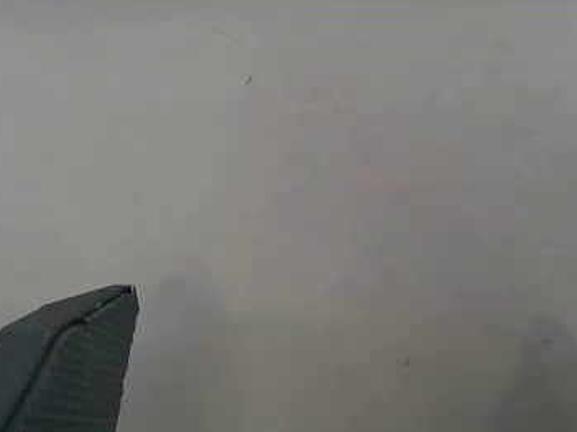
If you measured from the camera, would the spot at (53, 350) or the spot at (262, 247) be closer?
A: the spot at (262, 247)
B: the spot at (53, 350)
B
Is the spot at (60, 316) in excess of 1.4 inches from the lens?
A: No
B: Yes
B
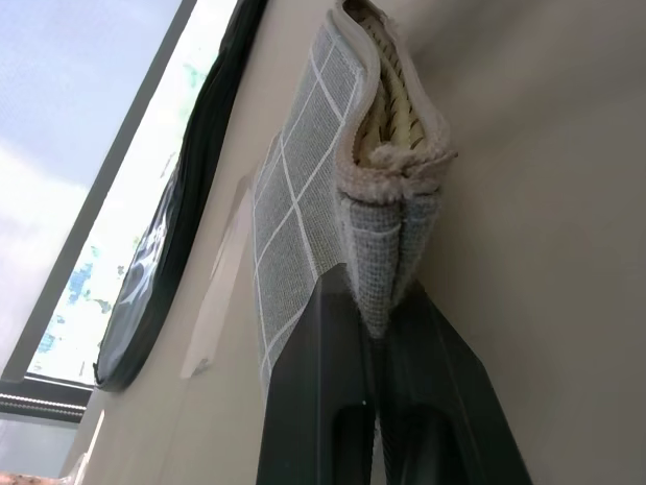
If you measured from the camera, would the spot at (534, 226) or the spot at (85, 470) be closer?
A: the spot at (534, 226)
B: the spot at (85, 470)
A
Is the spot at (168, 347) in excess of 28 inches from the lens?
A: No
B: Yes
A
